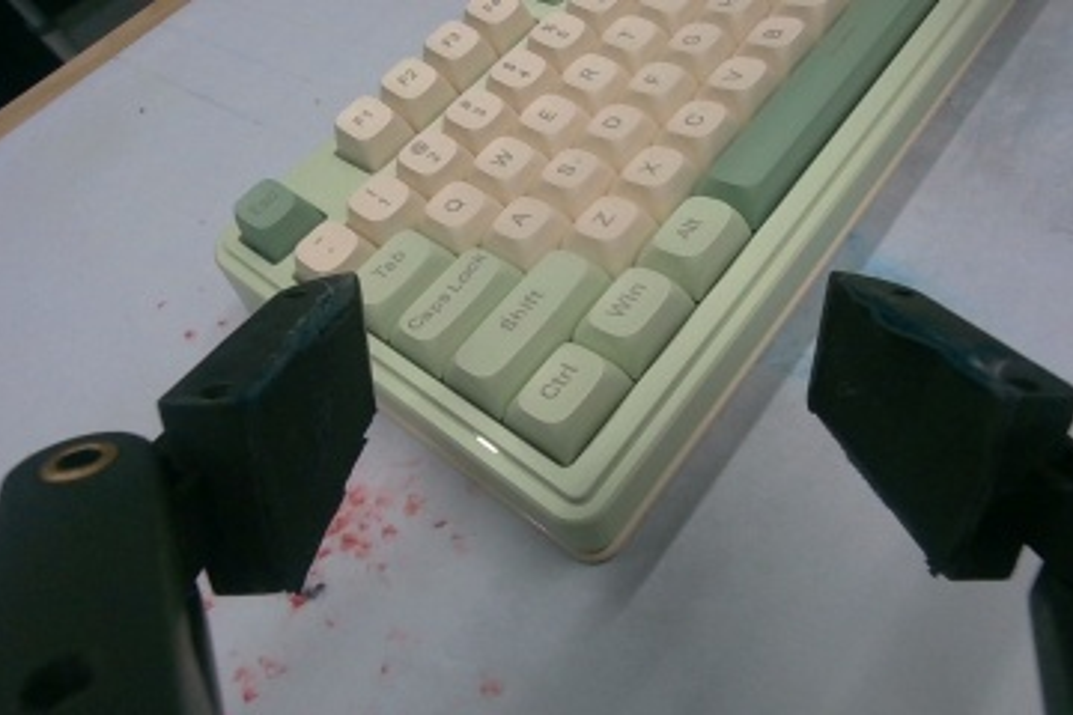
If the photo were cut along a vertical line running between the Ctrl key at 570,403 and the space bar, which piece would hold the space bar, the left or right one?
right
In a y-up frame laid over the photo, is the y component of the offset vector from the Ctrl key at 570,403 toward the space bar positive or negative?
positive
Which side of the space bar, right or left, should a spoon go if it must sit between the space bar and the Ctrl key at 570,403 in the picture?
left
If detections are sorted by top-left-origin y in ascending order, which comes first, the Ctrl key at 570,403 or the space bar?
the space bar
